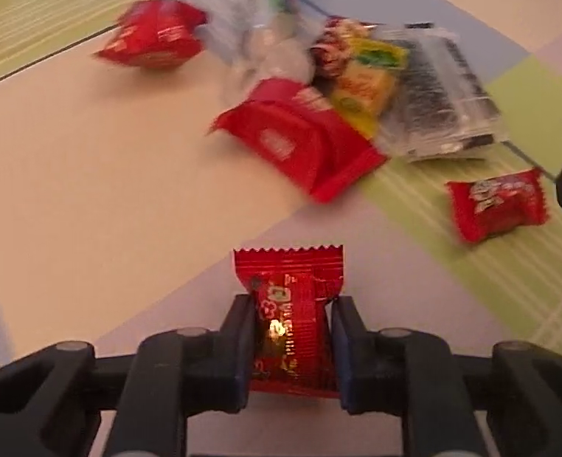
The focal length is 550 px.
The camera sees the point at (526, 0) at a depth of 32.0 cm.
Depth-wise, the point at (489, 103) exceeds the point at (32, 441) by 15.6 cm.
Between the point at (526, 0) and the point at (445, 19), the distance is 7.3 cm.
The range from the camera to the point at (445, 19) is 30.2 cm.
